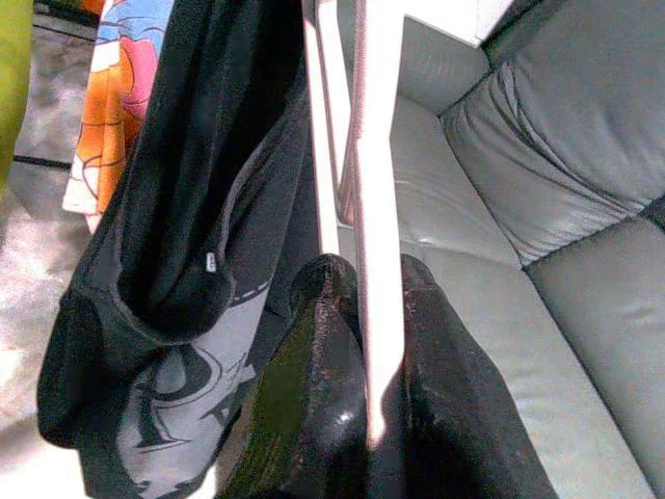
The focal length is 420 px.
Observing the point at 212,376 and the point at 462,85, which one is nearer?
the point at 212,376

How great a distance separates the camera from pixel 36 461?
0.65 meters

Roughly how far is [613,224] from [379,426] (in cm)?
92.0

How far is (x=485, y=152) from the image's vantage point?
0.94m

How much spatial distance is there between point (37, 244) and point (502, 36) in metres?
1.23

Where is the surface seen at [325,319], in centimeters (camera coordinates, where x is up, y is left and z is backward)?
(-1.2, 0.1, -6.7)

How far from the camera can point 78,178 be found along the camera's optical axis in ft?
1.49

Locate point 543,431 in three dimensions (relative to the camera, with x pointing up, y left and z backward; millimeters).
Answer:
(-247, -284, -558)

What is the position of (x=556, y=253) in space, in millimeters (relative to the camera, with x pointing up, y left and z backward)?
(-13, -446, -828)

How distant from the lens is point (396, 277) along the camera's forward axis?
0.218 ft

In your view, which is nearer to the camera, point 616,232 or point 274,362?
point 274,362

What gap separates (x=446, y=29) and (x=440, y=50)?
71mm

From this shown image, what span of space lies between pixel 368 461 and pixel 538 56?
3.552 feet

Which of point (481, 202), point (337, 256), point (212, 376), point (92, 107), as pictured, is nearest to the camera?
point (337, 256)

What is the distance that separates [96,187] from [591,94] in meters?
0.89

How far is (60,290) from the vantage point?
2.779 ft

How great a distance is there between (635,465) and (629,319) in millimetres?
216

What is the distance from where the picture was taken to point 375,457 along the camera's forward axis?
0.06m

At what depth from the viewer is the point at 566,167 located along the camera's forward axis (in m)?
0.84

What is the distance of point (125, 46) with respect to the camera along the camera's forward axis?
0.41 metres

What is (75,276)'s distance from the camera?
0.24m

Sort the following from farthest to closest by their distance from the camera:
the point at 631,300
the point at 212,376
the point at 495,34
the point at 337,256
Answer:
the point at 495,34, the point at 631,300, the point at 212,376, the point at 337,256

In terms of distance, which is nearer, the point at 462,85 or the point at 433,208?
the point at 433,208
